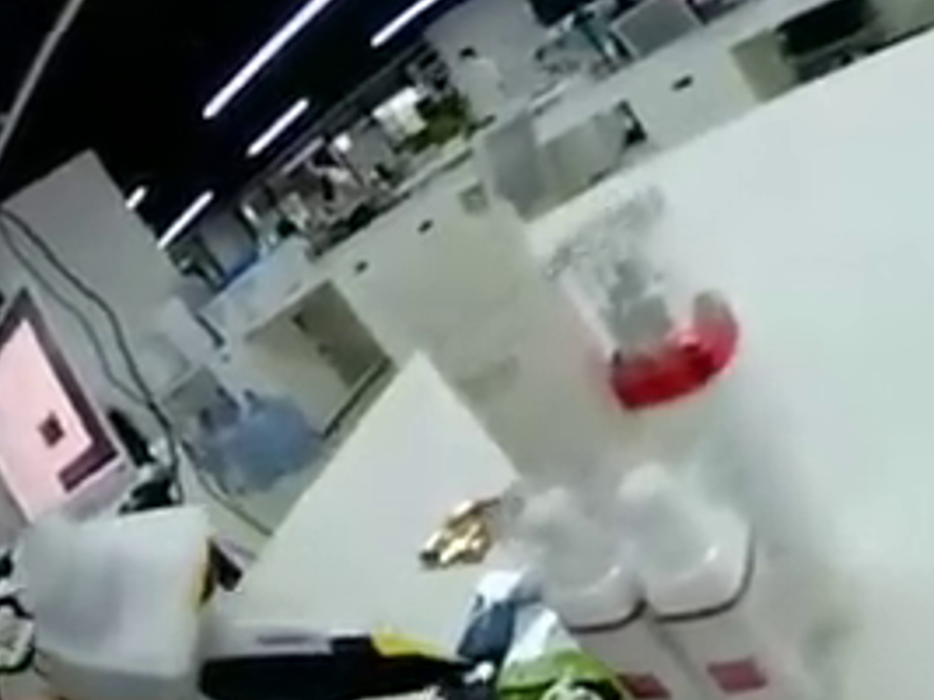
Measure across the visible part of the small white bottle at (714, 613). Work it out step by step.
Actual span ≈ 3.4 cm
Endpoints: (666, 639), (775, 582)
Span in pixels = √((775 - 666)² + (639 - 582)²) = 123 px
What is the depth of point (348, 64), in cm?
479.5
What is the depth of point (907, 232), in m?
0.443
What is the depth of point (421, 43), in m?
4.786
